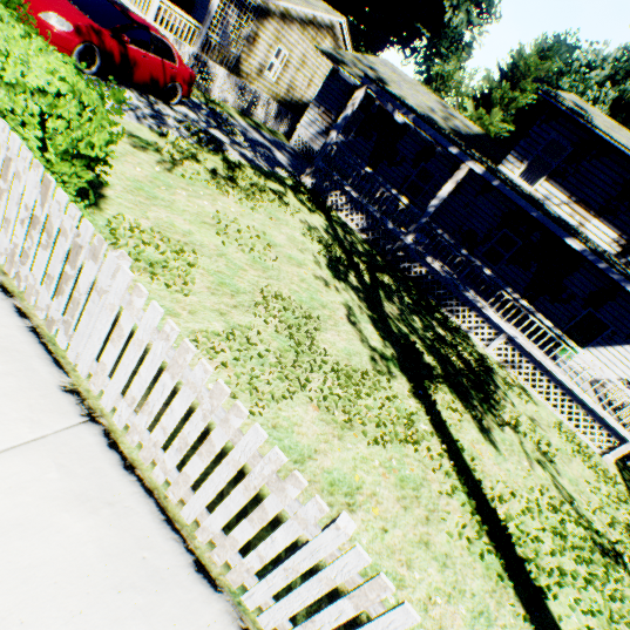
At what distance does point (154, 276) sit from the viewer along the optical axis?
5.19m

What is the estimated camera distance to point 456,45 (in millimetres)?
50387

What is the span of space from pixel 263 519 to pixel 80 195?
4439 millimetres

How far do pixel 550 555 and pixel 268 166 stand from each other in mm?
14000

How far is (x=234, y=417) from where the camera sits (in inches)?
97.9

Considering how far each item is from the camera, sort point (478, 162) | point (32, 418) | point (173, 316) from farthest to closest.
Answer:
point (478, 162) > point (173, 316) > point (32, 418)

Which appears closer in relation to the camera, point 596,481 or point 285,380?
point 285,380

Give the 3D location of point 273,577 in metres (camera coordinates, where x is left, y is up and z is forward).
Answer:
(0.28, -1.81, 2.50)

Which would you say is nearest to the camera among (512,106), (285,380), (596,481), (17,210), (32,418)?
(32,418)

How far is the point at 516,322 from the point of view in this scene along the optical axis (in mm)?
16342

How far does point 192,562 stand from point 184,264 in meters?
4.17

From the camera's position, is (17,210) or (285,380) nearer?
(17,210)

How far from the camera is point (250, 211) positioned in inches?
374

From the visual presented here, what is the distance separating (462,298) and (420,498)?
396 inches

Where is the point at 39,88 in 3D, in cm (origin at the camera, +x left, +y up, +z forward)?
(256, 209, 361)

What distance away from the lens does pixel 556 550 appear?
5.94 meters

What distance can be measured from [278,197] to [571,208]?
12565 mm

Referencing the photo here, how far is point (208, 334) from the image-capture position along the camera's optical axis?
15.9 feet

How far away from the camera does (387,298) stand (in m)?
11.0

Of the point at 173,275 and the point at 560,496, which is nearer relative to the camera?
the point at 173,275

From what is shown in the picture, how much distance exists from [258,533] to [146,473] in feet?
3.69

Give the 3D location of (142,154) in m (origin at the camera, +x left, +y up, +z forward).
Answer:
(3.65, 3.38, 8.13)

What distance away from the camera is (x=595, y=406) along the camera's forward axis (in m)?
12.0
